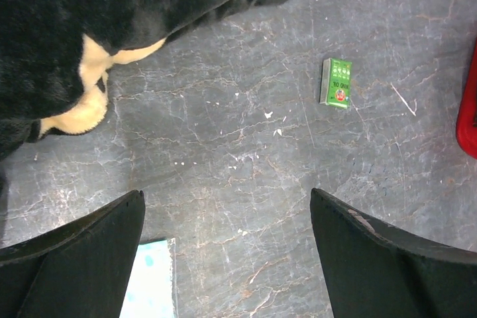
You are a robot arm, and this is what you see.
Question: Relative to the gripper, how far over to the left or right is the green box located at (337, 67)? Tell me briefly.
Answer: 13.8cm right.

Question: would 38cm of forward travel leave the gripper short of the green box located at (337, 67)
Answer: No

